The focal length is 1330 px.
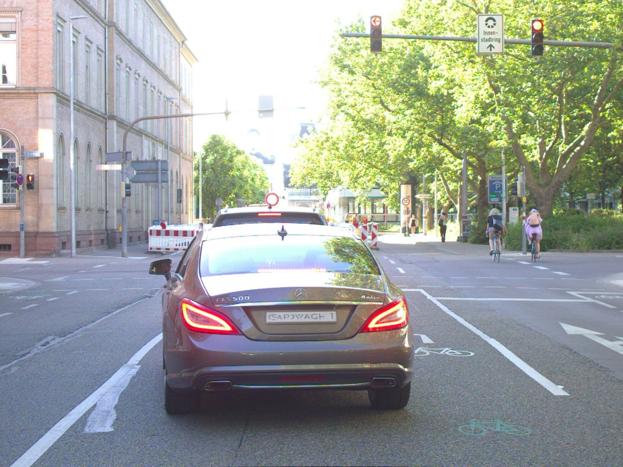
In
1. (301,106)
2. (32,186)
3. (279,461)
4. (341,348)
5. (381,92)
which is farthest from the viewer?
(381,92)

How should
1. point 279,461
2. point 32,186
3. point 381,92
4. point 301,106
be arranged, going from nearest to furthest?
point 279,461 → point 32,186 → point 301,106 → point 381,92

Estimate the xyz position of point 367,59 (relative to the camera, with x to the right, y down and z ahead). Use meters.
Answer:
(3.17, -9.70, 74.98)

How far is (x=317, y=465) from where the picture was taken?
325 inches

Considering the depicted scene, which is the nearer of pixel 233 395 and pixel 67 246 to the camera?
pixel 233 395

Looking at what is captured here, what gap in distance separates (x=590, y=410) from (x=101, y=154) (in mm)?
47398

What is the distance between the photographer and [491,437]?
9223 mm

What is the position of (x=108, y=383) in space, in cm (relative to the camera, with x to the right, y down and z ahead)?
(-187, 137, 1225)

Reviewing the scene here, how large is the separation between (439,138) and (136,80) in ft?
68.2

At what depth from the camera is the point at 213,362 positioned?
9072mm

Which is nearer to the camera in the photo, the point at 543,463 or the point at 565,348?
the point at 543,463

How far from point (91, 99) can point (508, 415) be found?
44910 mm

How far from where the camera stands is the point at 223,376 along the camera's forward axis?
29.9ft

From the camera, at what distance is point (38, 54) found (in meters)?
47.9

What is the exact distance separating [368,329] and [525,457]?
4.66 ft

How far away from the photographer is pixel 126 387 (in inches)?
468

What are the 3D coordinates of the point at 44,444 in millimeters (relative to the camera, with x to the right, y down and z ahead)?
(-1793, 1409, 8981)

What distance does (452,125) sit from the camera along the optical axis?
2731 inches

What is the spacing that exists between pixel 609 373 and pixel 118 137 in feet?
160

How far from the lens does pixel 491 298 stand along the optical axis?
24369 millimetres

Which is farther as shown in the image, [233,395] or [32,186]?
[32,186]

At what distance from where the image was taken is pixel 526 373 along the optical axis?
12.8 metres

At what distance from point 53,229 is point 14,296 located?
22.1m
